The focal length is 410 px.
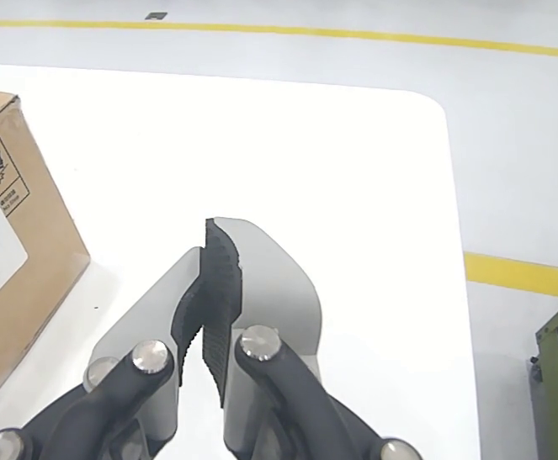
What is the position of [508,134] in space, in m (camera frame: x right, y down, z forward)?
(0.853, -0.356, 1.670)

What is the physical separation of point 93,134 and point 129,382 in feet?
1.595

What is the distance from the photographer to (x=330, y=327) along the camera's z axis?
0.320 meters

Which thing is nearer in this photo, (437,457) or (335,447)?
(335,447)

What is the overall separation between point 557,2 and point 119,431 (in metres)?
3.414

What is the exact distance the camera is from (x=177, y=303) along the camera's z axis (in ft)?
0.334

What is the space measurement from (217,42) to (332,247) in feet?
6.828

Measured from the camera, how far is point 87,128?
0.497 metres

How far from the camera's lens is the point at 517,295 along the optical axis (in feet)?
3.772

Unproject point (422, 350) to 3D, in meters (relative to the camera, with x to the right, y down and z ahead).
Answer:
(0.103, 0.090, 0.311)

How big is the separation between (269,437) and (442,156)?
441mm

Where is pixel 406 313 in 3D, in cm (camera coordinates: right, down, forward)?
(9.6, 6.7, 33.2)

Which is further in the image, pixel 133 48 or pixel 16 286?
pixel 133 48

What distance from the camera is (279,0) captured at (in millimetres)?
2582

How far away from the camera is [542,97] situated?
1.872m

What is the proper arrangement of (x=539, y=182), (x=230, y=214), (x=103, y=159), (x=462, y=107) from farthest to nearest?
(x=462, y=107) → (x=539, y=182) → (x=103, y=159) → (x=230, y=214)

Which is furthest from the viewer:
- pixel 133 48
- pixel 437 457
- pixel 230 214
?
pixel 133 48

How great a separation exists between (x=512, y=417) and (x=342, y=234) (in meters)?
0.798

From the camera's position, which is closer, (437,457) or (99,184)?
(437,457)

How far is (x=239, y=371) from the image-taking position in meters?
0.084

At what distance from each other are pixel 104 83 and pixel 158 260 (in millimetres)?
361

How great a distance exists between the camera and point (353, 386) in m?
0.288

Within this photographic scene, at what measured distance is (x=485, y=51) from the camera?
7.056 ft
